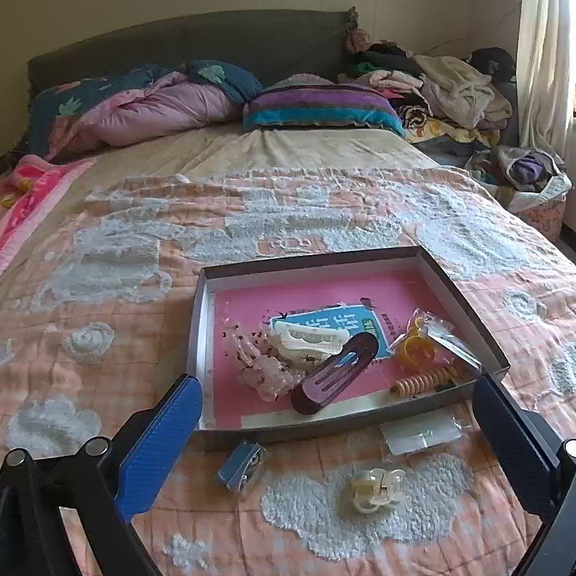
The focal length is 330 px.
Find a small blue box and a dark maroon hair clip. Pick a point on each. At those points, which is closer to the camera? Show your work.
Small blue box: at (241, 467), depth ≈ 21.7 cm
Dark maroon hair clip: at (336, 375), depth ≈ 30.7 cm
Depths: 21.7 < 30.7
Closer: small blue box
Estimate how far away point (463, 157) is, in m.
1.640
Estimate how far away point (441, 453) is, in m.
0.266
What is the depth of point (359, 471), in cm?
25.2
